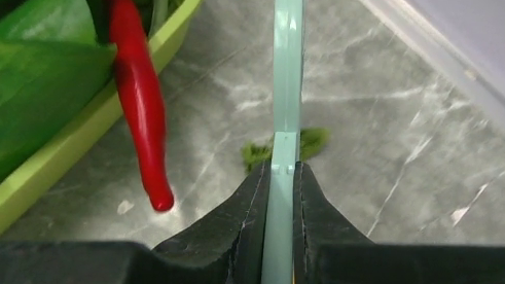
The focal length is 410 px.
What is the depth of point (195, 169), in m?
0.300
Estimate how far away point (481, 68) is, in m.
0.367
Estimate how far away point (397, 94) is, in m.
0.350
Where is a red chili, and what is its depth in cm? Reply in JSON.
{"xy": [140, 96], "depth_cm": 20.4}
